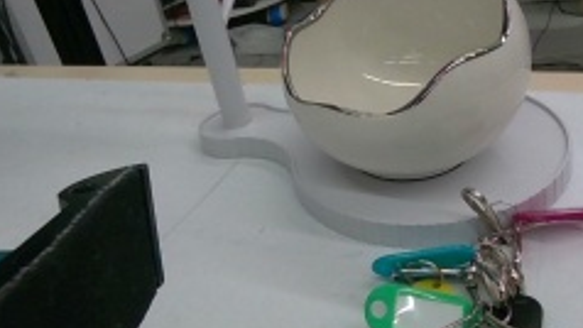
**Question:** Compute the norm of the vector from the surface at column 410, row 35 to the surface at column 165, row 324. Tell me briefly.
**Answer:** Somewhere around 0.214 metres.

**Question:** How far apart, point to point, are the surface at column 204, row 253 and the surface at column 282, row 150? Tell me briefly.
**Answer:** Roughly 0.089 metres in a straight line.

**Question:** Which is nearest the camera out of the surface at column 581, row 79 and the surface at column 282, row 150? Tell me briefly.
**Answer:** Pretty sure it's the surface at column 282, row 150.

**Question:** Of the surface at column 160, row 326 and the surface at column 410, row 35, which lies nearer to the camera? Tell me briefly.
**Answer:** Looks like the surface at column 160, row 326.

